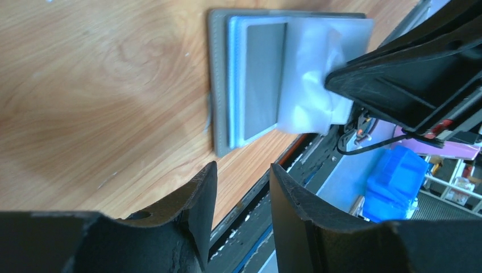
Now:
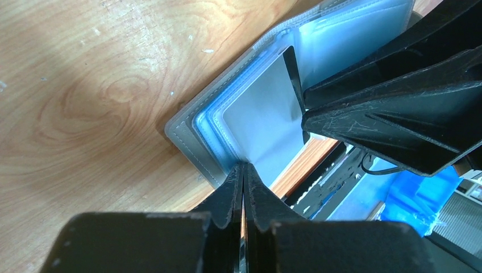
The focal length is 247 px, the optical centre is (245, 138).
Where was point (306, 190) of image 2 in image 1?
[290, 165]
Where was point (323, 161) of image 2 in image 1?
[302, 140]
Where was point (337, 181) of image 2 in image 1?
[316, 161]
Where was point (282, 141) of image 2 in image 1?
[267, 105]
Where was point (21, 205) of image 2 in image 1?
[86, 125]
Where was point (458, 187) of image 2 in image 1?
[431, 190]
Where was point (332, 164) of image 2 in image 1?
[309, 143]
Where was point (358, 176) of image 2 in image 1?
[334, 158]
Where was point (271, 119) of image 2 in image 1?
[257, 83]
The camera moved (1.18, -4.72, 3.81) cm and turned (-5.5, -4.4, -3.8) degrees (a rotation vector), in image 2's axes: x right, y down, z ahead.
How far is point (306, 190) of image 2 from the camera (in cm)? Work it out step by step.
In image 1: (290, 165)
Lens distortion: small
Without the rotation = (290, 165) rotated by (5.5, 4.4, 3.8) degrees = (308, 145)
Disparity in y = 145 - 190 = -45 px
Pixels from centre = 145 - 138 = 7 px
Depth = (focal length × move down - pixels from centre × move ahead) / disparity = (247 × (-4.72) - 7 × 3.81) / (-45) = (-1165.84 - 26.67) / (-45) = -1192.51 / (-45) = 26.5 cm
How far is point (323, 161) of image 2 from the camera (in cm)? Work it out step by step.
In image 1: (302, 140)
Lens distortion: small
Without the rotation = (302, 140) rotated by (5.5, 4.4, 3.8) degrees = (323, 121)
Disparity in y = 121 - 161 = -40 px
Pixels from centre = 121 - 138 = -17 px
Depth = (focal length × move down - pixels from centre × move ahead) / disparity = (247 × (-4.72) - (-17) × 3.81) / (-40) = (-1165.84 - (-64.77)) / (-40) = -1101.07 / (-40) = 27.5 cm
